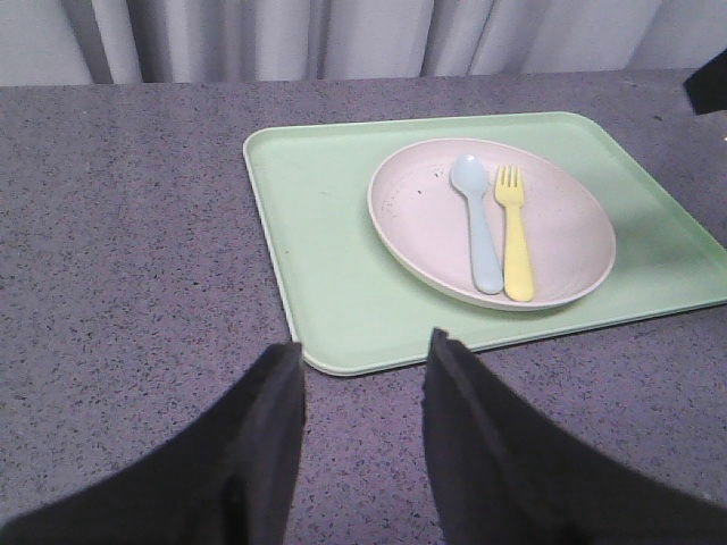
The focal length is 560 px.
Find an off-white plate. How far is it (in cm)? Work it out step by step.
Position in the image: (417, 212)
Edges: (371, 184), (612, 265)
Span in pixels = √((612 − 371)² + (265 − 184)²) = 254 px
True span ≈ 19.5 cm
Depth = focal length × true span / span in pixels = 560 × 19.5 / 254 = 43.0 cm
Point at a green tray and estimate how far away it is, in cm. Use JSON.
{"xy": [361, 317], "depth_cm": 38.9}
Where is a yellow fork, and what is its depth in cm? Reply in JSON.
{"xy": [508, 186], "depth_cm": 50.2}
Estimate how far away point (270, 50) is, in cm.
59.6
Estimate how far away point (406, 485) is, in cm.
31.4
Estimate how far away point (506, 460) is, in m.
0.072
